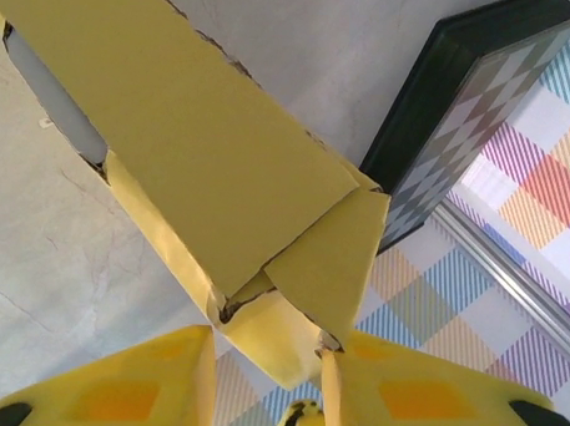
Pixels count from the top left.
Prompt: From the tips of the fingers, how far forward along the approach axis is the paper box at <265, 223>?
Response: Looks like 0.8 centimeters.

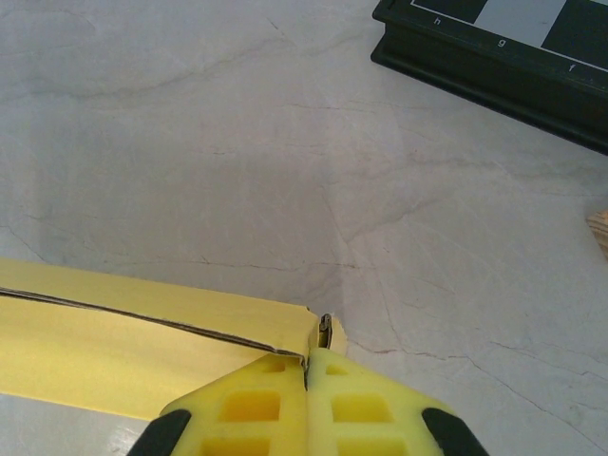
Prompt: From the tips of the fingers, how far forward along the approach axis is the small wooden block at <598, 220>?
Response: Looks like 12.8 centimeters.

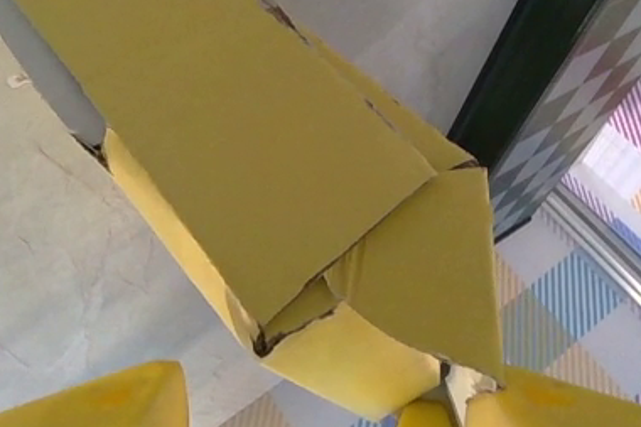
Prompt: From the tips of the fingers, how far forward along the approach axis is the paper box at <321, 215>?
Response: Looks like 1.7 centimeters.

